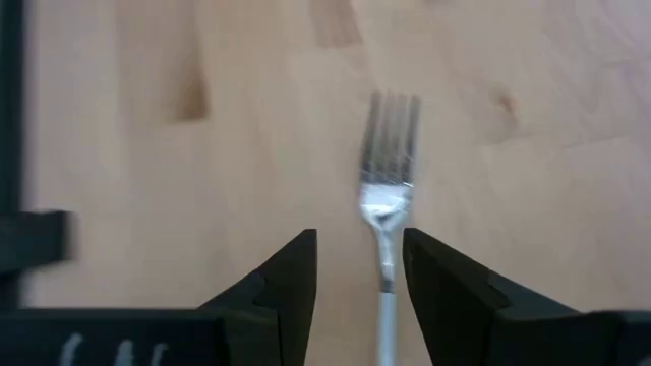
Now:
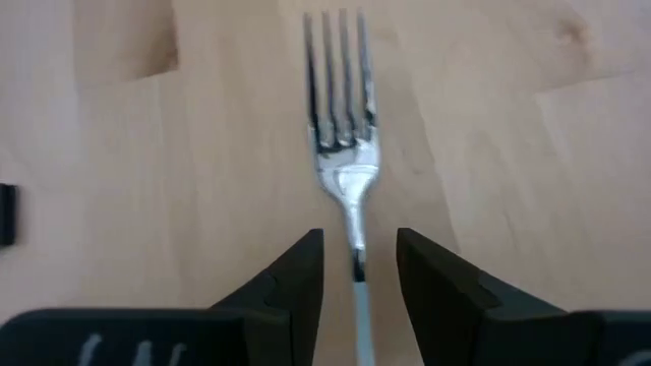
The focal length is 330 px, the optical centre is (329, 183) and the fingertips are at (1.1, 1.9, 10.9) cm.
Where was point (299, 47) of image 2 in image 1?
[311, 104]
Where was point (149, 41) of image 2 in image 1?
[181, 92]
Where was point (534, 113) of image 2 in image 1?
[480, 162]
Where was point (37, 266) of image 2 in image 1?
[91, 277]
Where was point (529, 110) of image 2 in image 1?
[476, 159]
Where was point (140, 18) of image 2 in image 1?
[173, 72]
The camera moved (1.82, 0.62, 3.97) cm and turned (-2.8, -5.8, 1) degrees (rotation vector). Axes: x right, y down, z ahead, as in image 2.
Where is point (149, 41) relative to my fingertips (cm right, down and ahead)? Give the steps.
In image 1: (181, 92)
Lens distortion: small
With the camera's turn undone = (181, 92) rotated by (2.8, 5.8, -1) degrees = (216, 81)
Parallax in x = 216 - 149 = 67 px
Pixels from centre = 216 - 329 = -113 px
Depth = (focal length · move right - pixels from centre · move ahead) / parallax = (330 · 1.82 - (-113) · 3.97) / 67 = (600.6 - (-448.61)) / 67 = 1049.21 / 67 = 15.7 cm
Right of the camera ≈ -8.7 cm
Down from the camera ≈ -6.9 cm
Offset = (right, down, depth) - fingertips = (-8.7, -6.9, 15.7) - (1.1, 1.9, 10.9) = (-9.8, -8.8, 4.8) cm
Between the fingers? no
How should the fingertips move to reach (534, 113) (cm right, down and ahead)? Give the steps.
In image 1: (480, 162)
Lens distortion: small
With the camera's turn undone = (480, 162) rotated by (2.8, 5.8, -1) degrees = (523, 141)
Parallax in y = 141 - 113 = 28 px
Pixels from centre = 141 - 183 = -42 px
Depth = (focal length · move down - pixels from centre · move ahead) / parallax = (330 · 0.62 - (-42) · 3.97) / 28 = (204.6 - (-166.74)) / 28 = 371.34 / 28 = 13.3 cm
Right of the camera ≈ 8.4 cm
Down from the camera ≈ -2.9 cm
Offset = (right, down, depth) - fingertips = (8.4, -2.9, 13.3) - (1.1, 1.9, 10.9) = (7.3, -4.8, 2.4) cm
Between the fingers? no
